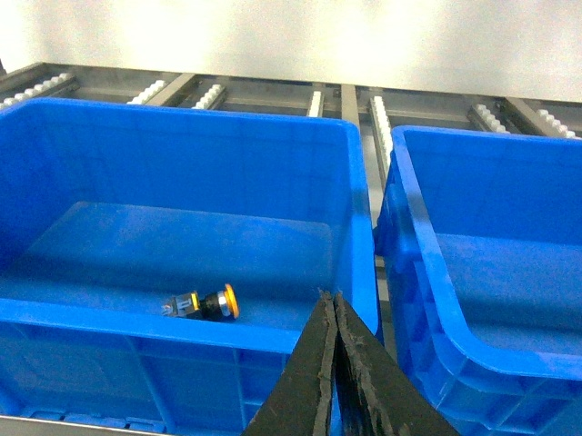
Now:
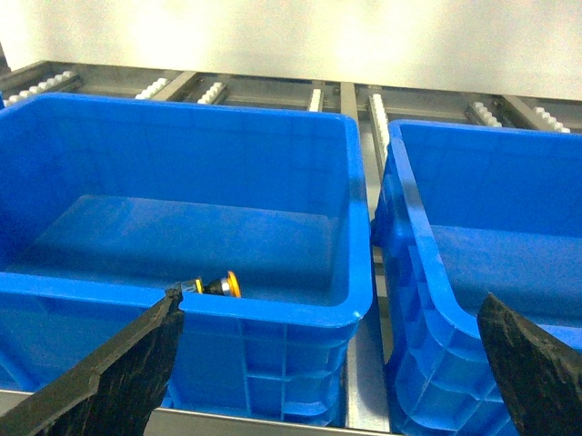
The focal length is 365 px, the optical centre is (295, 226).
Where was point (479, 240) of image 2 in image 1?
[484, 248]
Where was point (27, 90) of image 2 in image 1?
[23, 92]
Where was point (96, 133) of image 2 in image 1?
[90, 139]
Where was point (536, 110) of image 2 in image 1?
[540, 112]
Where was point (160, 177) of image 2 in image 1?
[156, 184]
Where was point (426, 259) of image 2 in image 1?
[435, 279]
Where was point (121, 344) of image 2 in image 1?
on the gripper
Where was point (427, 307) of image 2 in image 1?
[436, 330]
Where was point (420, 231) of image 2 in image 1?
[427, 247]
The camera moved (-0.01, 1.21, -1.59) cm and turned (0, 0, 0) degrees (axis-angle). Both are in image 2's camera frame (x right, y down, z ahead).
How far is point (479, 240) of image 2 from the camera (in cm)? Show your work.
Match in image 1: (484, 248)
Lens distortion: small
Without the rotation = (484, 248) rotated by (0, 0, 0) degrees = (484, 248)
Shift in y = 248 - 240 = 8 px, too small to triangulate
Depth ≈ 54.0 cm
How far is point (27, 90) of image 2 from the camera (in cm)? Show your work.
Match in image 1: (23, 92)
Lens distortion: small
Without the rotation = (23, 92) rotated by (0, 0, 0) degrees = (23, 92)
Shift in x = 23 - 27 = -4 px, too small to triangulate
Depth ≈ 100.5 cm
